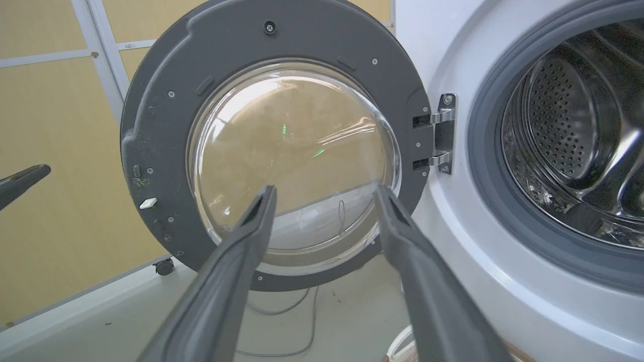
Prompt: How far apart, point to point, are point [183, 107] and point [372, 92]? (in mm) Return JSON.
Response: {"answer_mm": 257}

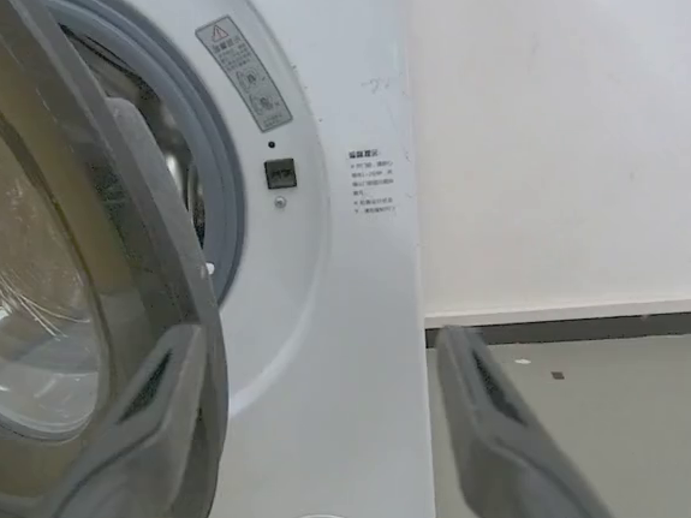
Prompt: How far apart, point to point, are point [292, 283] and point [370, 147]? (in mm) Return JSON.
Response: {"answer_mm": 132}

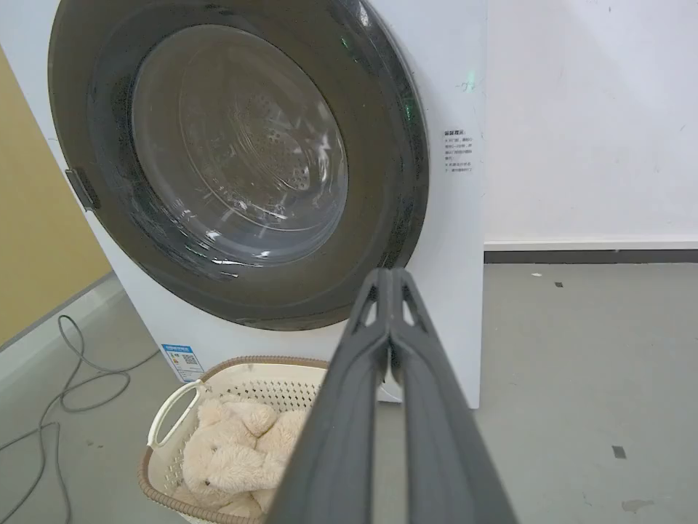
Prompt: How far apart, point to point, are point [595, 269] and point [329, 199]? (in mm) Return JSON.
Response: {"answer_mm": 808}

